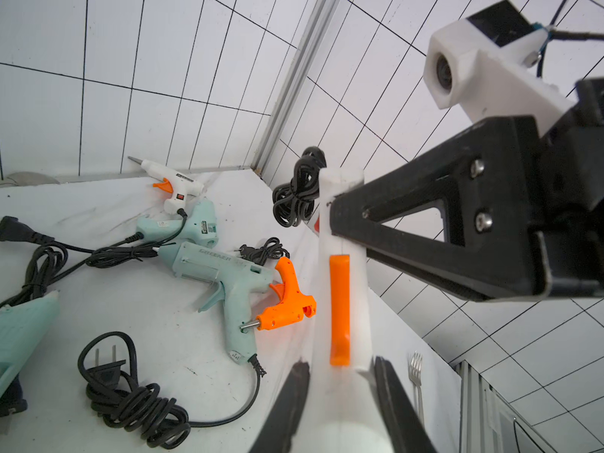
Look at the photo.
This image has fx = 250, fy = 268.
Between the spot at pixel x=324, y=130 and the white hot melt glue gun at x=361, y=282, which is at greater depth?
Out of the spot at pixel x=324, y=130 and the white hot melt glue gun at x=361, y=282, the one further from the camera is the spot at pixel x=324, y=130.

